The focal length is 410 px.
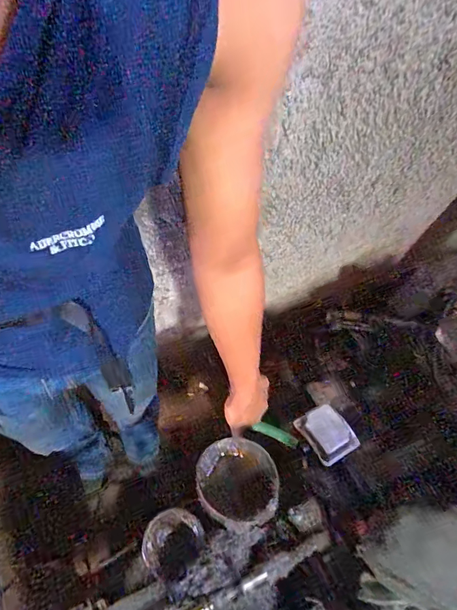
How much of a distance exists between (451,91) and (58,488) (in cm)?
142.3

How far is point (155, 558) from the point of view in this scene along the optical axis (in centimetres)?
55.7

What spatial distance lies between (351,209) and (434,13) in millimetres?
478

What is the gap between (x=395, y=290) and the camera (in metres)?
1.311

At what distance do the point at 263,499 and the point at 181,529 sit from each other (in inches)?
4.71

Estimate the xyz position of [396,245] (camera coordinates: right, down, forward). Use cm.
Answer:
(53.4, -18.7, 129.7)

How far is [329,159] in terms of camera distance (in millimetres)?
969

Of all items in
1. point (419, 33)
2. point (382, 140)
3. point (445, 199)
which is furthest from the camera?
point (445, 199)

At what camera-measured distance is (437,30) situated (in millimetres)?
819

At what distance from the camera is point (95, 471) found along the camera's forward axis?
1.153m

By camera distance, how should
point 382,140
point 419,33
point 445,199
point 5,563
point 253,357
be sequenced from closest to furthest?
point 253,357, point 419,33, point 382,140, point 5,563, point 445,199

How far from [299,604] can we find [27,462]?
0.948m

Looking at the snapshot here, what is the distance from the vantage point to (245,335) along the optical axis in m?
0.514

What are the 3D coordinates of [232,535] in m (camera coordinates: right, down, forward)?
(0.005, 0.304, 0.540)

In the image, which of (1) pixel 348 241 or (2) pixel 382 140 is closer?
(2) pixel 382 140

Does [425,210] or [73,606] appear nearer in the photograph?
[73,606]

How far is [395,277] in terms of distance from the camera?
4.280 ft

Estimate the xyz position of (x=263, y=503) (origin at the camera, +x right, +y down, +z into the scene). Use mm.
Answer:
(48, 271, 559)

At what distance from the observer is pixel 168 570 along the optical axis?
540 mm

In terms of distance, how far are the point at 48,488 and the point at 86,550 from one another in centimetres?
19.6

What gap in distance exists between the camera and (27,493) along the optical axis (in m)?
1.146

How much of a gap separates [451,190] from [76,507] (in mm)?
1417

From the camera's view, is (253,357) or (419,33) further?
(419,33)
